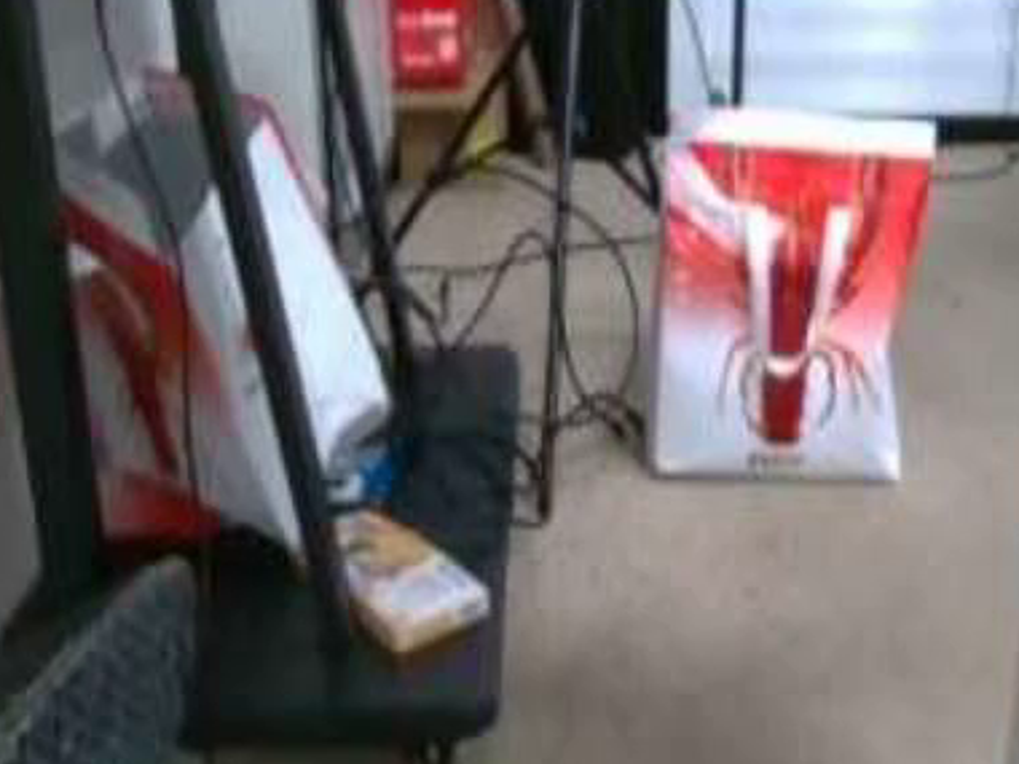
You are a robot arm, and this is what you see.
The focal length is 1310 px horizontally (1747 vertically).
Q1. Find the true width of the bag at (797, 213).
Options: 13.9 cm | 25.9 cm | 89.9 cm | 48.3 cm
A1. 25.9 cm

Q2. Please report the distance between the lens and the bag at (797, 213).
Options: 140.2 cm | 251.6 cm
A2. 140.2 cm

